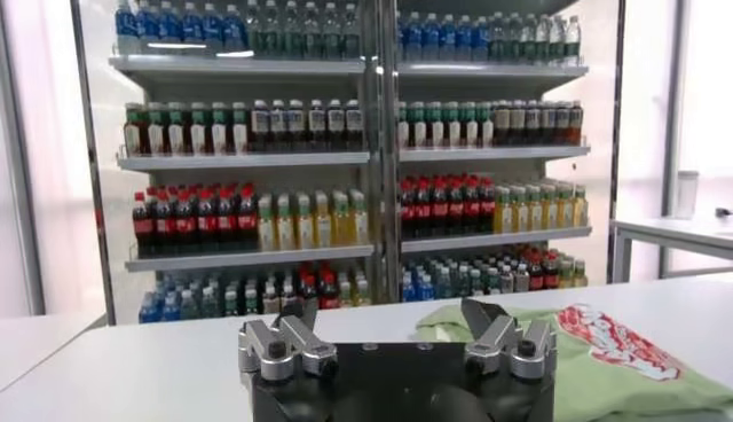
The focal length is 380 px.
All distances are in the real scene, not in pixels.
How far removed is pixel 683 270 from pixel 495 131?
1.977 metres

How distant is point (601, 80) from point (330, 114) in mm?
1216

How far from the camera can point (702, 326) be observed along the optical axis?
551mm

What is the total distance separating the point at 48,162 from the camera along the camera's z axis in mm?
1920

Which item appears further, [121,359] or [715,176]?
[715,176]

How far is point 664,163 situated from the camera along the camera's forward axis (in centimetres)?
241.7

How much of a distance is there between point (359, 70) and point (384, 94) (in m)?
0.204

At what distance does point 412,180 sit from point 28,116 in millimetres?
1936

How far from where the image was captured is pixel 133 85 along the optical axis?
1.526 metres

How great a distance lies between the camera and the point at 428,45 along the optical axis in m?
1.524

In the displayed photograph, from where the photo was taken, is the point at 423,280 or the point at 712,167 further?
the point at 712,167

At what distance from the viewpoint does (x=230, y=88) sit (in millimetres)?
1586

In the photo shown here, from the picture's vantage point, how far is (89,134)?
1200mm

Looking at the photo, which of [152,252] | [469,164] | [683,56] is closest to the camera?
[152,252]

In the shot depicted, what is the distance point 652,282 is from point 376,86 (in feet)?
3.334

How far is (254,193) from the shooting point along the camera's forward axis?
5.471 ft

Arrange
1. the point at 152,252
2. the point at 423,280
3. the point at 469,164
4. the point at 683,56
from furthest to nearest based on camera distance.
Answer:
the point at 683,56 → the point at 469,164 → the point at 423,280 → the point at 152,252

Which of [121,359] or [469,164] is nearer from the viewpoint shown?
[121,359]

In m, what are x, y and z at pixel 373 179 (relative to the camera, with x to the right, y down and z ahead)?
(0.028, -0.145, 1.458)

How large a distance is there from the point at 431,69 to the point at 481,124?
0.306 meters

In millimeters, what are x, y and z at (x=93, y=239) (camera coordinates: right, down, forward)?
(-1463, 117, 2003)

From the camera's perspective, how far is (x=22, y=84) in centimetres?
184.9

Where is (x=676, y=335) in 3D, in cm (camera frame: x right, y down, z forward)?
(43.5, 16.6, 52.5)
